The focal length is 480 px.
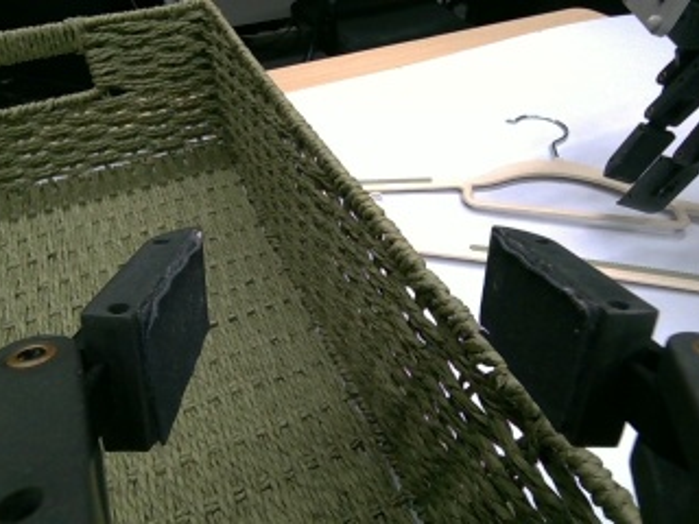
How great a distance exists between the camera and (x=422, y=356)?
0.542 feet

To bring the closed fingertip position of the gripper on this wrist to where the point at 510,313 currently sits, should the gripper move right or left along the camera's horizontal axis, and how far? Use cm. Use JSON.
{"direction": "right", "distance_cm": 3.6}

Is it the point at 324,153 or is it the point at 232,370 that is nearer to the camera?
the point at 324,153

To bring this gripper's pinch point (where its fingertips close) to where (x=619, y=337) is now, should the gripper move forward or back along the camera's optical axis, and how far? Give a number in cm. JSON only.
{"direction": "back", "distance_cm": 3.1}

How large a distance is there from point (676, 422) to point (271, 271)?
0.840 feet

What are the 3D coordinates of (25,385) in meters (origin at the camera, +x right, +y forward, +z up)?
(-0.044, 0.061, -0.017)

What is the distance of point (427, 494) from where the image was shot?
196mm

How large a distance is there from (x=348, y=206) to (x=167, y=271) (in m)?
0.111

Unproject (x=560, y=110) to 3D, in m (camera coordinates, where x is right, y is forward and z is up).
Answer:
(0.205, 0.477, 0.149)

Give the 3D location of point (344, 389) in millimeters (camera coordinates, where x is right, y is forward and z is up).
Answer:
(-3, 247, -66)

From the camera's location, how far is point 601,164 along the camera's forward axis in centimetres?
41.4

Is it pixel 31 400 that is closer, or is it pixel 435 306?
pixel 31 400

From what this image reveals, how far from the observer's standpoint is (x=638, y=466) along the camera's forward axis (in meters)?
0.075

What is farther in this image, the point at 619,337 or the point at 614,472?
the point at 614,472

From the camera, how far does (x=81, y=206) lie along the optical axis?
0.340m

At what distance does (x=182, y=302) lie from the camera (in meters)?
0.090

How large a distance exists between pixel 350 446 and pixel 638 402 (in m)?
0.171

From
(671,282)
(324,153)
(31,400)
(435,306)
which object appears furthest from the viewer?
(671,282)

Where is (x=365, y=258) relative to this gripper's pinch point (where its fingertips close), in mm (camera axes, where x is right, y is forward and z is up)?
(9, 78, -3)

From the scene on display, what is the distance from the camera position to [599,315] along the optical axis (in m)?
0.076

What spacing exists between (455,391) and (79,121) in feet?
1.093

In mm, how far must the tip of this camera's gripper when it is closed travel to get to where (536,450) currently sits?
73

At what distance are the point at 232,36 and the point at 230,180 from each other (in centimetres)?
11.6

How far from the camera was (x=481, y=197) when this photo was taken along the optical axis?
1.237 ft

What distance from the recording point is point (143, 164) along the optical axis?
37.7cm

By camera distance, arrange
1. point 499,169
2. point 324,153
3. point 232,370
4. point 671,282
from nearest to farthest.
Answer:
point 324,153, point 232,370, point 671,282, point 499,169

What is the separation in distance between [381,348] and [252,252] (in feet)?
0.484
